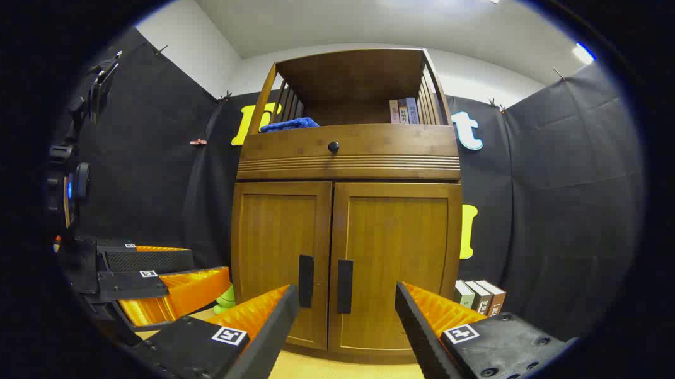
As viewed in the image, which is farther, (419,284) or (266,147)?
(266,147)

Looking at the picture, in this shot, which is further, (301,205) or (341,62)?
(341,62)

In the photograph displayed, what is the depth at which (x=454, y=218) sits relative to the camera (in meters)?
0.370

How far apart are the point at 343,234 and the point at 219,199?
0.841m

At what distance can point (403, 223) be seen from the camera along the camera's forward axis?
15.77 inches

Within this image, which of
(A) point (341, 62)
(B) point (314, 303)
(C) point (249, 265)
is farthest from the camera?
(A) point (341, 62)

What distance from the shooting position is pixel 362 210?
16.75 inches

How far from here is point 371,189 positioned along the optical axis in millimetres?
426

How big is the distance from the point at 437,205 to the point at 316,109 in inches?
31.57

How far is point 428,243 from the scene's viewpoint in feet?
1.240

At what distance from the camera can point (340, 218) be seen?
1.417 ft

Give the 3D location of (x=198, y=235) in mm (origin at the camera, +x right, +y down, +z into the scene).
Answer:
(-783, 281, 906)

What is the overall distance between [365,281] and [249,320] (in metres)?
0.362

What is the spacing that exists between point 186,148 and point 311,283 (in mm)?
1052

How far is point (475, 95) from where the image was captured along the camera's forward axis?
1.083m

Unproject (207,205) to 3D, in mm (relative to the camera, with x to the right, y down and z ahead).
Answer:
(-722, 95, 950)

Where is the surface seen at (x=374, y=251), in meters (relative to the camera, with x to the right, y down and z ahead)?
(0.077, 0.149, 0.404)

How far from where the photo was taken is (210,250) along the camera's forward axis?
3.004 ft

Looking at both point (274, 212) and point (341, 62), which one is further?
point (341, 62)

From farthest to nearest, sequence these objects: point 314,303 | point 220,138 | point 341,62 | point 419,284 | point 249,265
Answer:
point 220,138 → point 341,62 → point 249,265 → point 314,303 → point 419,284

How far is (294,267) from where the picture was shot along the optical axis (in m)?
0.436

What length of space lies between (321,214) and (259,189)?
0.591 feet

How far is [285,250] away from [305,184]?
18.5 cm
